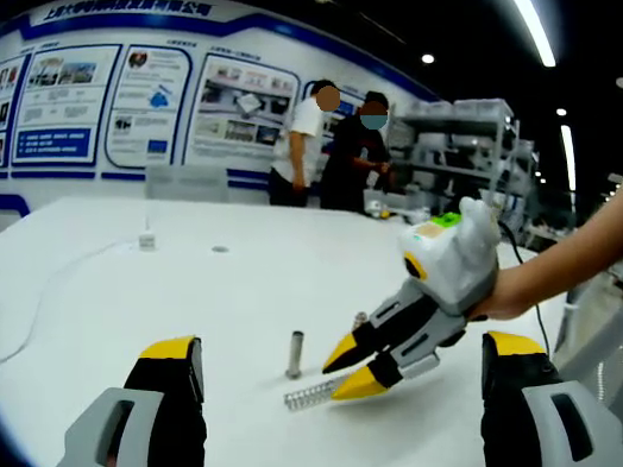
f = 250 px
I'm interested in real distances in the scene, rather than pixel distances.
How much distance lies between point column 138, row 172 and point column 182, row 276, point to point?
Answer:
75.4 inches.
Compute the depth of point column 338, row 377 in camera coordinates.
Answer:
9.1 inches.
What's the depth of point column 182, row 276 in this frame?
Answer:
15.5 inches.
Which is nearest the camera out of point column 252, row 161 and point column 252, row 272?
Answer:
Point column 252, row 272.
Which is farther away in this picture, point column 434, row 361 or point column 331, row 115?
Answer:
Point column 331, row 115.
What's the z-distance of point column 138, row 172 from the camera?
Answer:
68.0 inches.
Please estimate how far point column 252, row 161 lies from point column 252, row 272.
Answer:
76.0 inches.
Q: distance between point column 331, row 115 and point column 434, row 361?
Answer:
103.3 inches.
